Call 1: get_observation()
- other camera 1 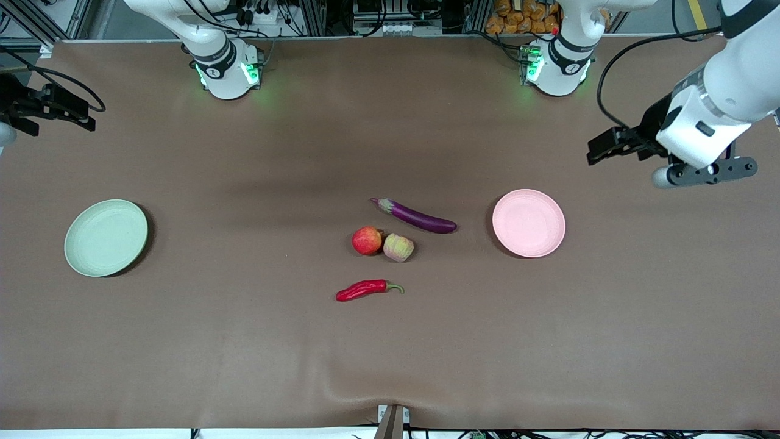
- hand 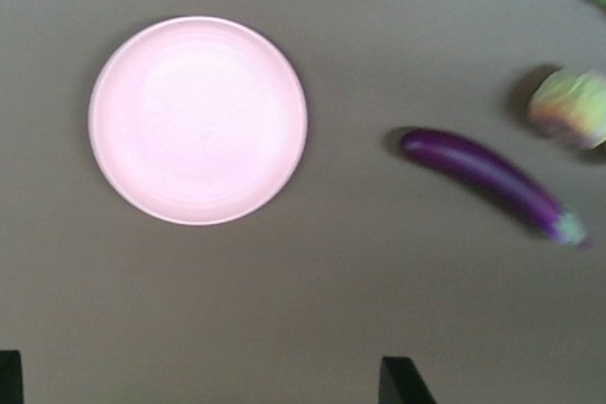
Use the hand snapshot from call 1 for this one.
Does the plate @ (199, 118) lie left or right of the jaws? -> Left.
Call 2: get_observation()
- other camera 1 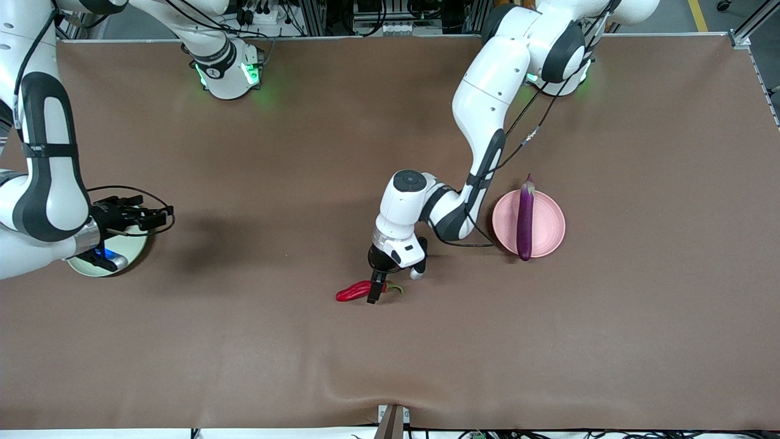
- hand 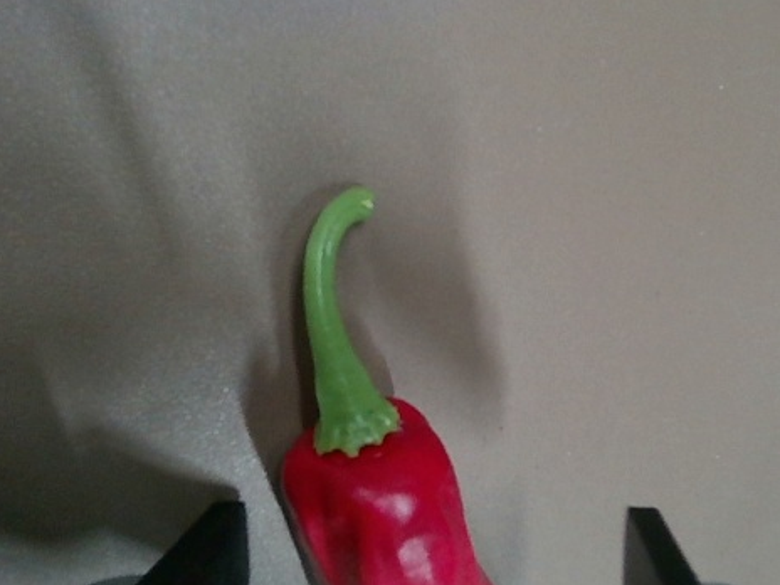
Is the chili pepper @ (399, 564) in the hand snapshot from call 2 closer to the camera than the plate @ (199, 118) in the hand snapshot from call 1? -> Yes.
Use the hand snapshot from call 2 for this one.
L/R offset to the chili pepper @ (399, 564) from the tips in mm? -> Left by 5 millimeters.
